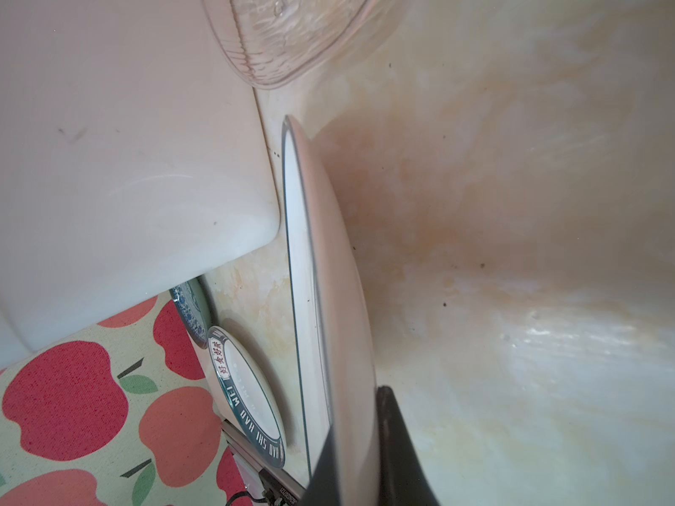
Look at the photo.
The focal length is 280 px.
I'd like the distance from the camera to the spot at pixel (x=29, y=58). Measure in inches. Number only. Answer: 4.8
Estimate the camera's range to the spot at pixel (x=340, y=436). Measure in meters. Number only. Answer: 0.070
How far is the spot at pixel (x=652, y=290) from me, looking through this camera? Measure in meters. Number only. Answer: 0.073
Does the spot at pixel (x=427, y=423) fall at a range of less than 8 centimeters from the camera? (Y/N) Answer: N
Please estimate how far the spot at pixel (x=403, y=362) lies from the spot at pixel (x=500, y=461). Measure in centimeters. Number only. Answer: 6.1
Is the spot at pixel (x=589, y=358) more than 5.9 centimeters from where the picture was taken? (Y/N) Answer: Y
